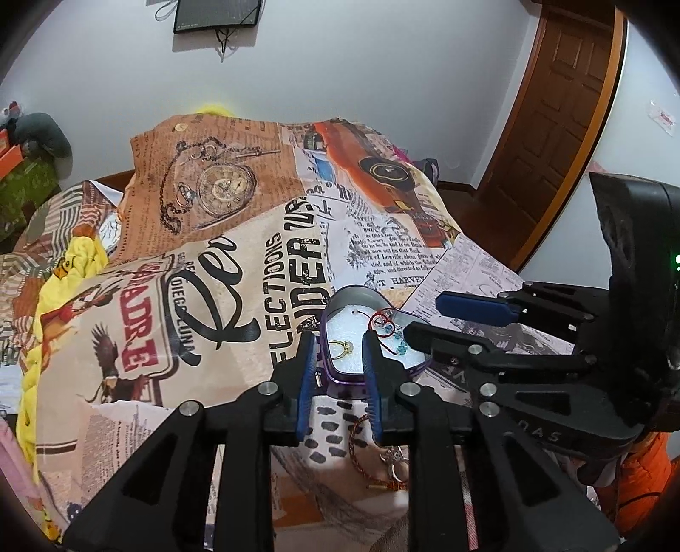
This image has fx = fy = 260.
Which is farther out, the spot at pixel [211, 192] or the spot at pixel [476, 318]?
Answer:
The spot at pixel [211, 192]
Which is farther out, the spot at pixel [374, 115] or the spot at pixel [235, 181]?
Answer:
The spot at pixel [374, 115]
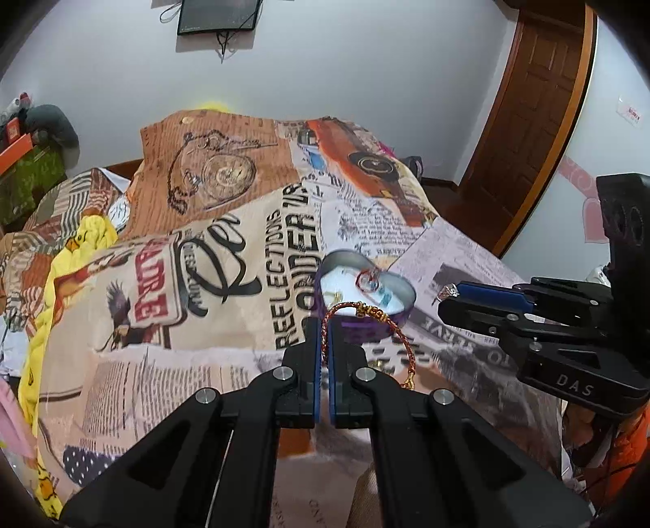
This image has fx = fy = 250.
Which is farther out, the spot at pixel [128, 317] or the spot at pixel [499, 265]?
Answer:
The spot at pixel [499, 265]
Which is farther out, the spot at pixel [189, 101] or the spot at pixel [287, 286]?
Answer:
The spot at pixel [189, 101]
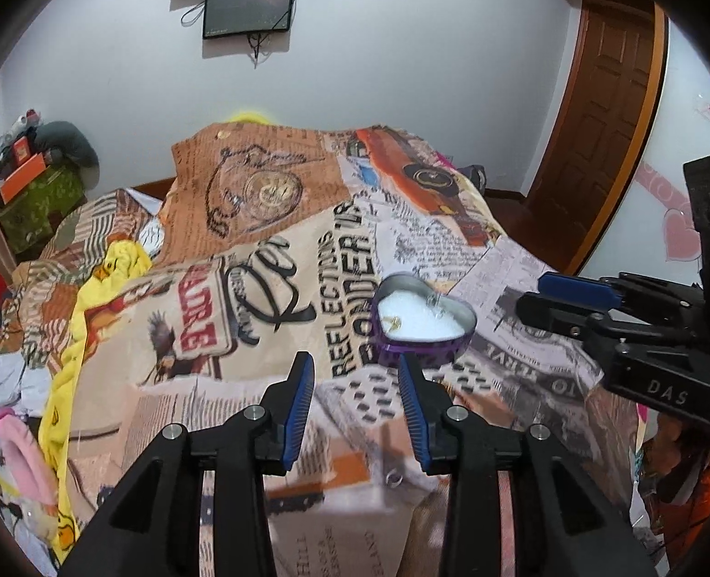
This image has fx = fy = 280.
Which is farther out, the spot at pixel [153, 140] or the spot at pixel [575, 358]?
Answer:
The spot at pixel [153, 140]
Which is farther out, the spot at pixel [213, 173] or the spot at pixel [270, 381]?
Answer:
The spot at pixel [213, 173]
